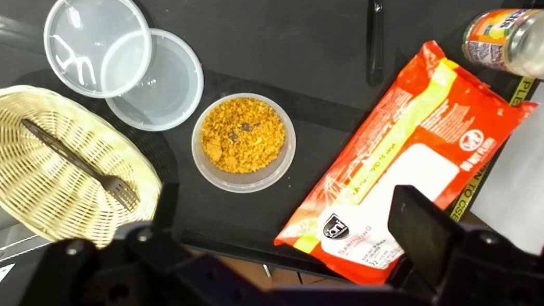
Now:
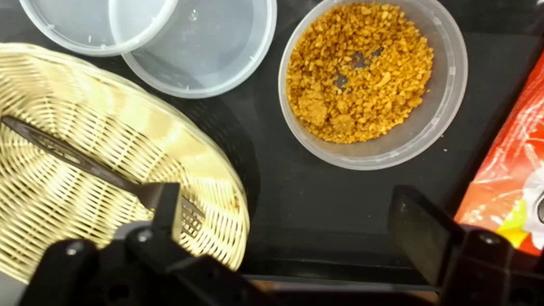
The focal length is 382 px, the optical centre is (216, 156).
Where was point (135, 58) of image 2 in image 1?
[113, 100]
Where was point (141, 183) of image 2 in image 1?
[104, 174]
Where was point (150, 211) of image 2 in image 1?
[107, 192]
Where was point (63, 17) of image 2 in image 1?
[72, 69]
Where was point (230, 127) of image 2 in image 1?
[165, 150]
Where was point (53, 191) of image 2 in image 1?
[47, 169]
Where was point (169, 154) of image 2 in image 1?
[124, 160]
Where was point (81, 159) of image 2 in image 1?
[68, 154]
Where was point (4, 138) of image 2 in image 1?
[21, 132]
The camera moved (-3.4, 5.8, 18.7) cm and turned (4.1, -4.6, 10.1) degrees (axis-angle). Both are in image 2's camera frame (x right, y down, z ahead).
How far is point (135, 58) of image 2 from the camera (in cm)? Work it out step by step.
In image 1: (113, 100)
Lens distortion: small
Corrected for the turn = (113, 100) rotated by (-4.1, 4.6, -10.1) degrees = (140, 144)
Parallax in y = 144 - 58 = 86 px
Pixels from centre = 144 - 156 = -12 px
Depth = (focal length · move down - pixels from centre · move ahead) / parallax = (382 · 5.8 - (-12) · 18.7) / 86 = (2215.6 - (-224.4)) / 86 = 2440 / 86 = 28.4 cm
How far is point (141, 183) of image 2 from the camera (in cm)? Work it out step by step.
In image 1: (104, 174)
Lens distortion: small
Corrected for the turn = (104, 174) rotated by (-4.1, 4.6, -10.1) degrees = (143, 217)
Parallax in y = 217 - 183 = 34 px
Pixels from centre = 217 - 156 = 61 px
Depth = (focal length · move down - pixels from centre · move ahead) / parallax = (382 · 5.8 - 61 · 18.7) / 34 = (2215.6 - 1140.7) / 34 = 1074.9 / 34 = 31.6 cm
